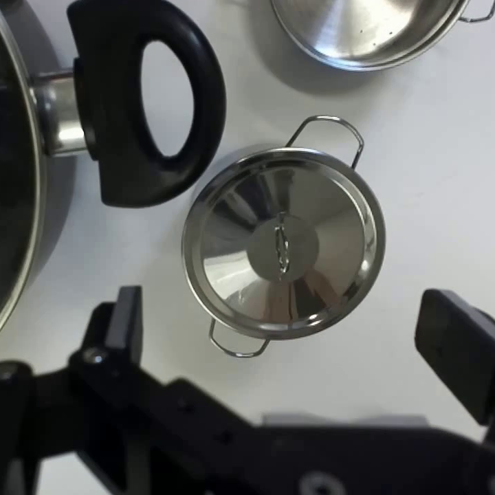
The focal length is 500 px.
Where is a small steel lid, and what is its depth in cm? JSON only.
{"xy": [284, 222], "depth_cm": 24.8}
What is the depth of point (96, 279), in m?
0.331
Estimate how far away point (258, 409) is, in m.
0.355
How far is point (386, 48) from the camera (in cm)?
27.1
